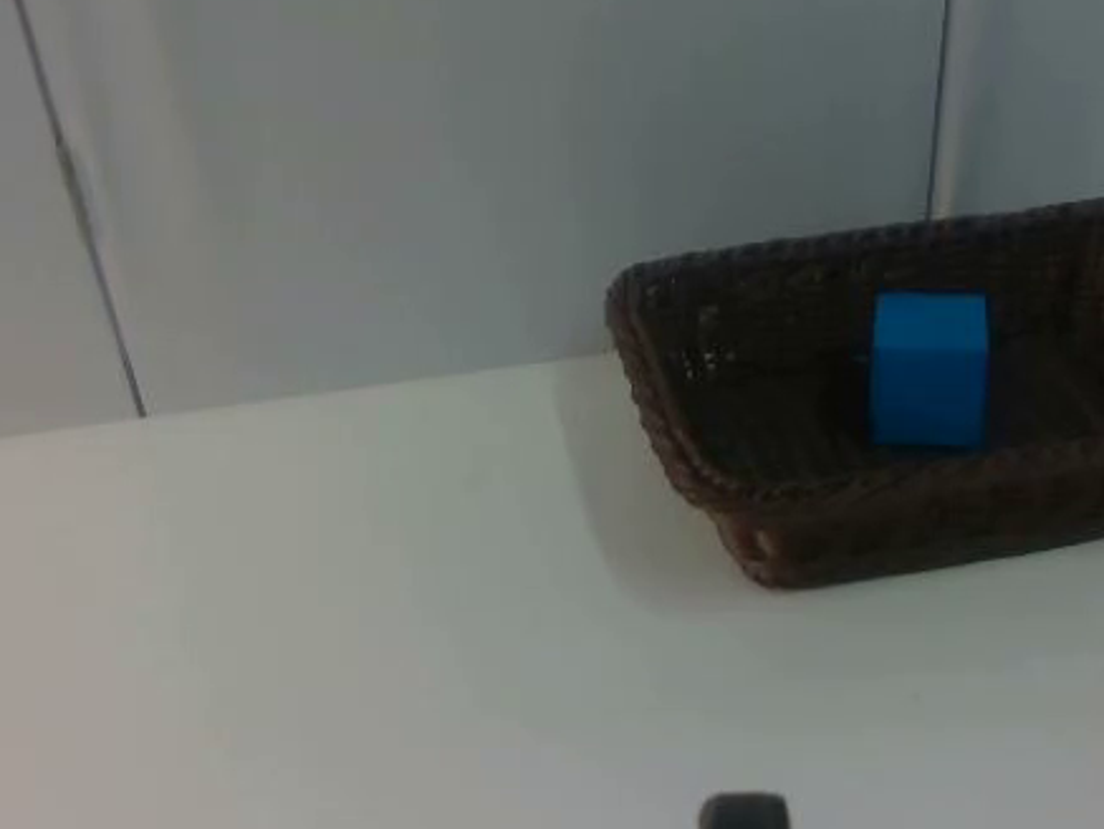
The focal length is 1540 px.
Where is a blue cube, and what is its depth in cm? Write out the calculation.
Position in the image: (930, 344)
Opposite edges: (872, 371), (986, 371)
Size in pixels = 986 - 872 = 114 px
True size ~ 4.8 cm
Distance from the camera = focal length * true size / size in pixels = 1540 * 4.8 / 114 = 64.8 cm
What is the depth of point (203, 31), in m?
0.641
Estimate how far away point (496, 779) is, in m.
0.570
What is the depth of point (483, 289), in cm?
74.8
